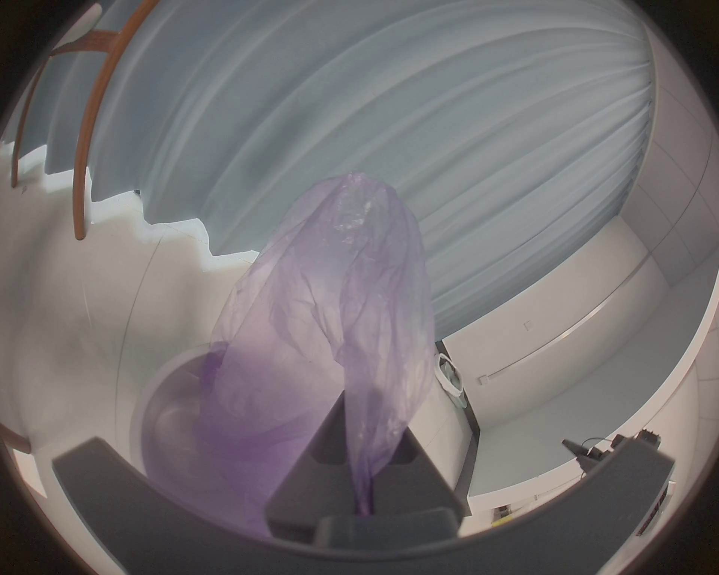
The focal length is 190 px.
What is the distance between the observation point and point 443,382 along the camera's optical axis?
1.403 meters

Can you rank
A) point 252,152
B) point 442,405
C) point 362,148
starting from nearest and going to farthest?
point 252,152 → point 362,148 → point 442,405

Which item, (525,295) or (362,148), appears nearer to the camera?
(362,148)

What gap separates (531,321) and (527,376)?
20.87 inches

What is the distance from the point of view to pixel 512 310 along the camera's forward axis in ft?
5.272

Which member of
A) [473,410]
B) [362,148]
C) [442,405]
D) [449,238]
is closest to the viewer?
[362,148]

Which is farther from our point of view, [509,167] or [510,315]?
[510,315]

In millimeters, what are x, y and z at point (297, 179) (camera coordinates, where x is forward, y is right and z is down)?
(401, -141, -252)

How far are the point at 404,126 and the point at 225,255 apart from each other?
61.6 centimetres

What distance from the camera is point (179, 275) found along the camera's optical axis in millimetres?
364

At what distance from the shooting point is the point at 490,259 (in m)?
0.914

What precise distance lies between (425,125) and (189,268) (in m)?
0.703

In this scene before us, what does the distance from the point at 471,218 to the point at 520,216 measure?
1.062 ft

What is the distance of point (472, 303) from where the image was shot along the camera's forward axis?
4.413 feet

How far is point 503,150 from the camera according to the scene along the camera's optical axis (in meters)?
0.443

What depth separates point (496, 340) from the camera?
5.327 feet

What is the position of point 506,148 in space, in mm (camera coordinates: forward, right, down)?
(436, 468, -442)

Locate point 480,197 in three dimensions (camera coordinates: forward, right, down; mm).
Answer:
(579, 430, -319)

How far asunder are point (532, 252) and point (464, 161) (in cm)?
91.9

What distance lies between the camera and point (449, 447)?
0.938m

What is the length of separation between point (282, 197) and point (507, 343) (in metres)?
2.120

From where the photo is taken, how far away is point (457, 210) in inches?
22.24

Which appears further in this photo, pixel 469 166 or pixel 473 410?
pixel 473 410
